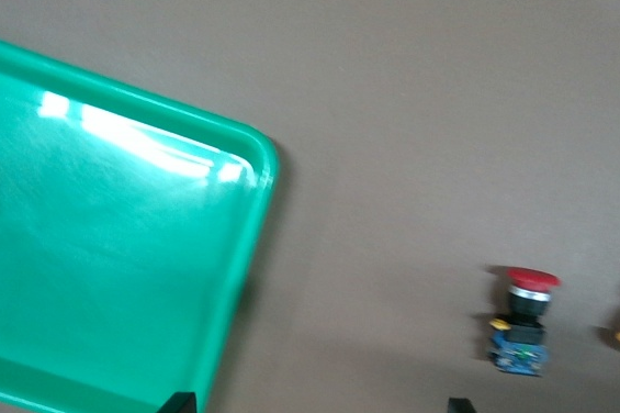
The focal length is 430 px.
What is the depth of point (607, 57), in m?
0.32
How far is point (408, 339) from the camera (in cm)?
34.4
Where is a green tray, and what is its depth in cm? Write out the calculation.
Location: (132, 192)
Edge pixels: (41, 411), (141, 91)
Span in the image = sqrt((141 - 41)**2 + (411 - 91)**2) = 335 px
Actual span ~ 24.8 cm
Depth = focal length * actual span / span in the image = 430 * 24.8 / 335 = 31.8 cm
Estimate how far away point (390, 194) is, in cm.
33.0
